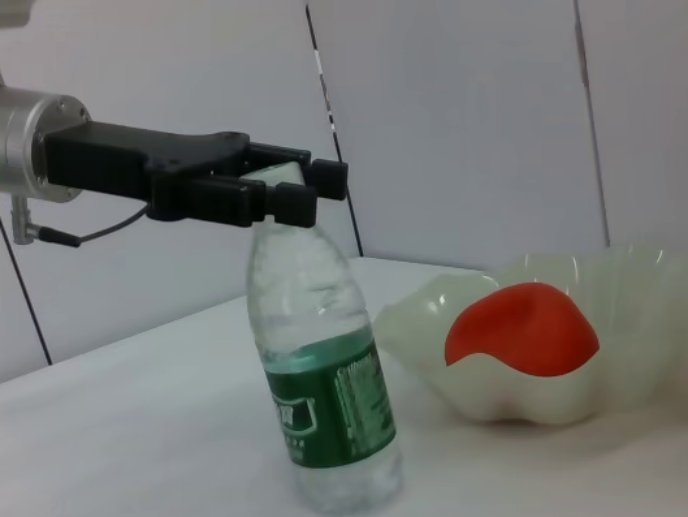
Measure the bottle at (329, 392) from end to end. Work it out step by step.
Actual size ≈ 14.9 cm
Endpoints: (284, 226), (361, 510)
Size in the image = √((361 − 284)² + (510 − 226)²) = 294 px
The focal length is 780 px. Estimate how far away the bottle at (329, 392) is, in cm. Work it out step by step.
Distance = focal length × actual size ÷ size in the image = 780 × 14.9 ÷ 294 = 39.5 cm
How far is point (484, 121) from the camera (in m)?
0.73
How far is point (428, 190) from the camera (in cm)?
84.5
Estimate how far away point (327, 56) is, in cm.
92.6
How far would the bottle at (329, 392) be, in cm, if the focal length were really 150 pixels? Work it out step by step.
Distance = focal length × actual size ÷ size in the image = 150 × 14.9 ÷ 294 = 7.6 cm
